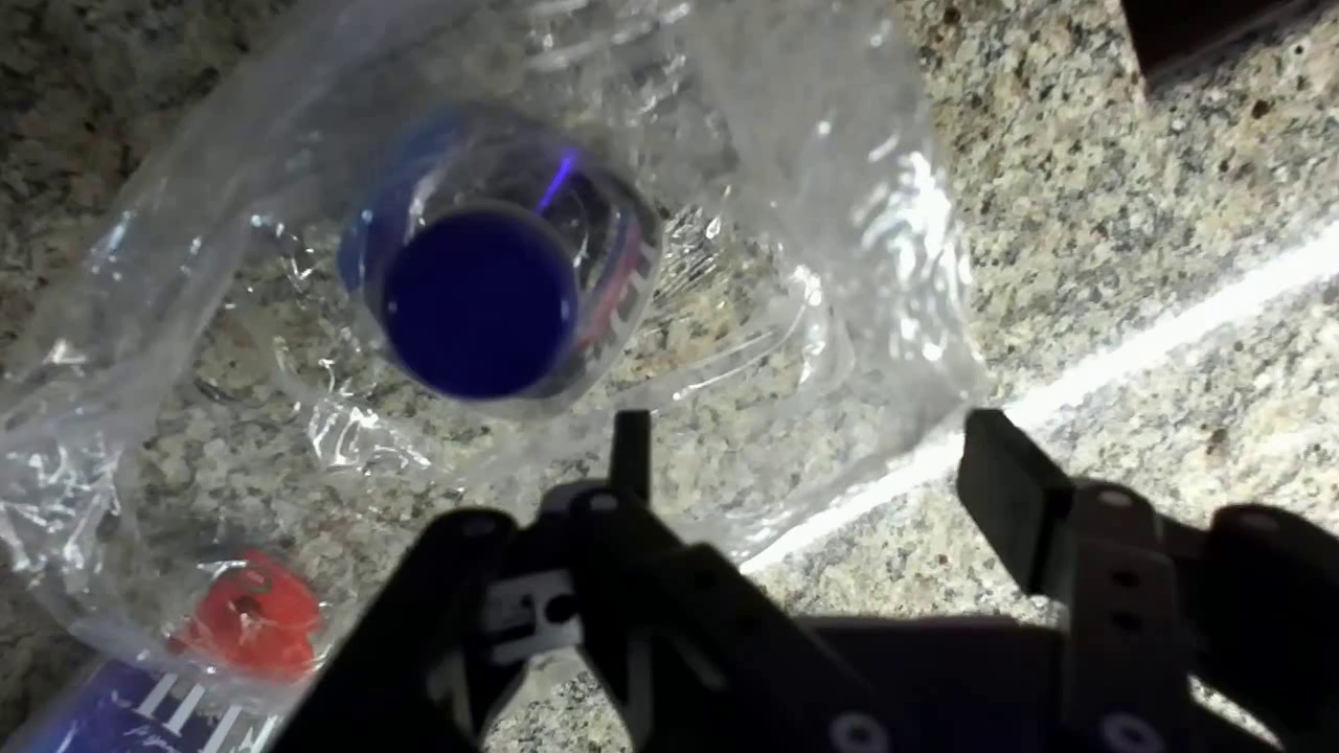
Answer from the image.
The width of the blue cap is 3 centimeters.
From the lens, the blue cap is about 12 centimeters away.
